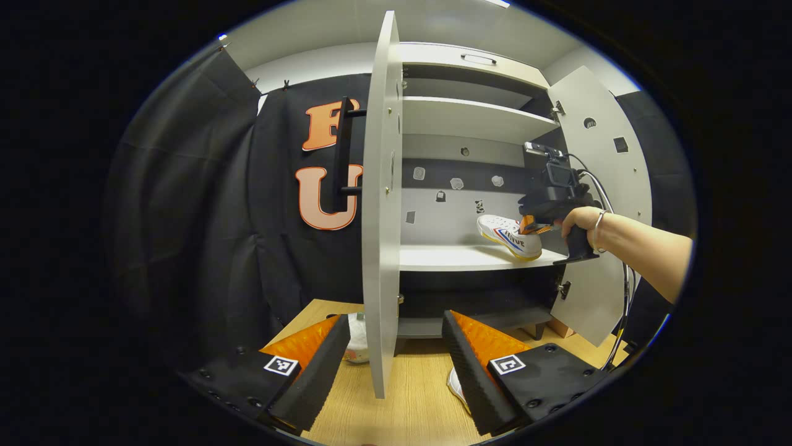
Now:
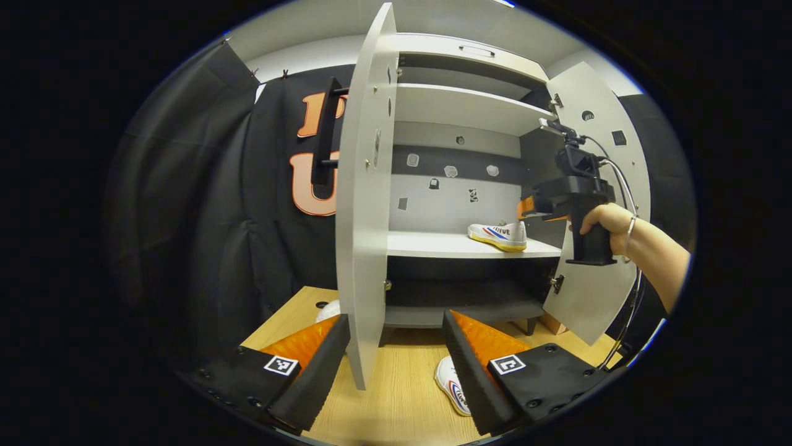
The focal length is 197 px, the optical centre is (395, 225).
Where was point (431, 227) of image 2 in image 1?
[439, 239]
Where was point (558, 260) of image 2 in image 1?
[564, 267]
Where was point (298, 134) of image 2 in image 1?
[303, 147]
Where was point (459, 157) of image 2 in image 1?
[464, 169]
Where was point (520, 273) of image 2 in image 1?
[528, 282]
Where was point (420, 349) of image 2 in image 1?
[432, 357]
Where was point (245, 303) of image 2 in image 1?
[255, 316]
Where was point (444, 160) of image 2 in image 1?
[450, 172]
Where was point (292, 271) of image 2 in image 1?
[300, 284]
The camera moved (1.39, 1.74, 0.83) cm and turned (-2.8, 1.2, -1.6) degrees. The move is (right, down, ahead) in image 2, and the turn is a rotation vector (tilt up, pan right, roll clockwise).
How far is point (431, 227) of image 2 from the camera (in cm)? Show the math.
In image 1: (439, 239)
Lens distortion: small
With the camera's turn undone = (439, 239) rotated by (2.8, -1.2, 1.6) degrees = (434, 230)
Disparity in x = 434 - 431 = 3 px, too small to triangulate
Depth ~ 62.8 cm
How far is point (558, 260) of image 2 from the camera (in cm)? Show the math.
In image 1: (564, 267)
Lens distortion: too large to triangulate
Depth ~ 38.3 cm
